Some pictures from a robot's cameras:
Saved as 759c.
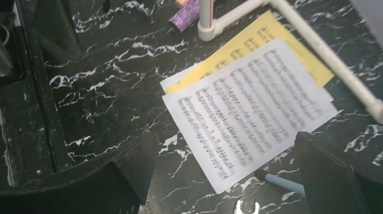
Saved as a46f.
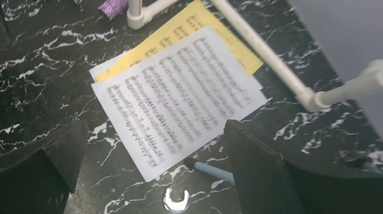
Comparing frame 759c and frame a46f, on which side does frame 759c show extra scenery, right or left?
Left
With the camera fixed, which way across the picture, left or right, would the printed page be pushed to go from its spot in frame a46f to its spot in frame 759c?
Right
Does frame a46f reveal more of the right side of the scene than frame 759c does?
Yes
